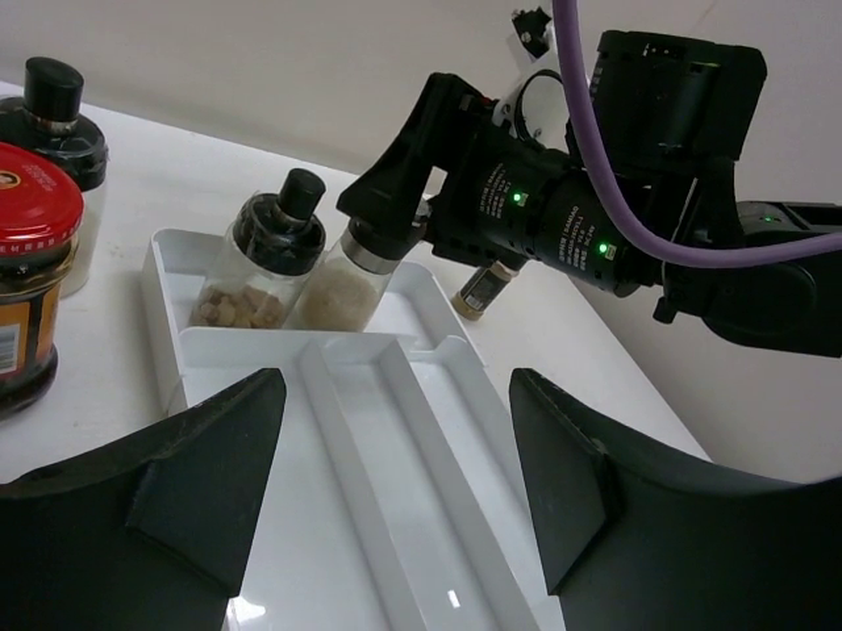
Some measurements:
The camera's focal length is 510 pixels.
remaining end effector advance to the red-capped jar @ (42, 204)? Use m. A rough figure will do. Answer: Around 0.09 m forward.
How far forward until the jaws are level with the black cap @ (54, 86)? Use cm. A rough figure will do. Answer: Around 17 cm to go.
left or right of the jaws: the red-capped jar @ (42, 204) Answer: Going by the photo, left.
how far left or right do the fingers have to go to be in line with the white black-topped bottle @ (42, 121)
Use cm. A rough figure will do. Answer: 19 cm left, more or less.
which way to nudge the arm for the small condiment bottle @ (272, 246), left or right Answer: Left, as far as I can tell.
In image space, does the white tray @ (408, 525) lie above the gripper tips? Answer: No.
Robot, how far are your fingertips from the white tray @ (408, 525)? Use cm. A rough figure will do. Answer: Distance is 24 cm.
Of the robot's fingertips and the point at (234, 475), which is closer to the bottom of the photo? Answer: The point at (234, 475) is nearer the bottom of the photo than the robot's fingertips.
